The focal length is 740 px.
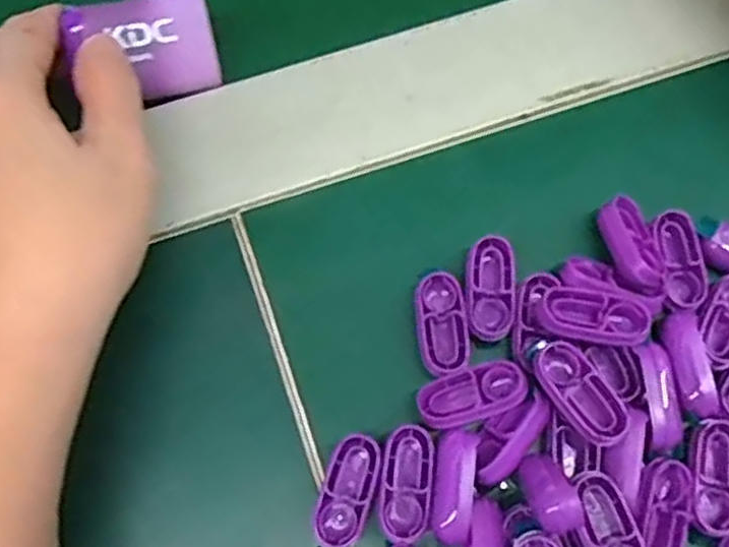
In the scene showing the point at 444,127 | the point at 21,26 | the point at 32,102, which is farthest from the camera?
the point at 444,127

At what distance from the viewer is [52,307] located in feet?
0.66

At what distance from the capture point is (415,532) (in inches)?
8.65

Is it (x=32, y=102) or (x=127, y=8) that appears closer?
(x=32, y=102)

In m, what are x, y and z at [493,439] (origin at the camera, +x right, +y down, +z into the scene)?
(0.040, 0.051, 0.227)

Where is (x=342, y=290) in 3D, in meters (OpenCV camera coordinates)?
(-0.008, 0.006, 0.261)

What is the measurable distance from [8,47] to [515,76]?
0.17 meters

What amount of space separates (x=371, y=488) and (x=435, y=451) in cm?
2.2

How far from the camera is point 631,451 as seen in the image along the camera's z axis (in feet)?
0.72

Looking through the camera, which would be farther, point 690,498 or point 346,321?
point 346,321

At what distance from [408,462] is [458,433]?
1.8 cm

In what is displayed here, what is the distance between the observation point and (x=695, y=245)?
0.24 m

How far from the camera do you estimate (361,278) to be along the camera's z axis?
26.4 centimetres

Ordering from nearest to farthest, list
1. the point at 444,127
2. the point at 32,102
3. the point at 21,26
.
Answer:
the point at 32,102 < the point at 21,26 < the point at 444,127

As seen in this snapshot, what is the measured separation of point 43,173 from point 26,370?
5.5 cm

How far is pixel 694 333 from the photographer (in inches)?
9.09

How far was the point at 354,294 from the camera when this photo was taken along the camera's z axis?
0.26 meters

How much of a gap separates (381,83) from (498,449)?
13.8 centimetres

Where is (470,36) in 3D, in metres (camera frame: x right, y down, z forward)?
(0.040, -0.091, 0.282)

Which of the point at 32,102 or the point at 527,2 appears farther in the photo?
the point at 527,2

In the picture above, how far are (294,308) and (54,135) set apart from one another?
0.09 metres

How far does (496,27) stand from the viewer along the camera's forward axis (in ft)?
0.93

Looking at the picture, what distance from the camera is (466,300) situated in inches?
9.44
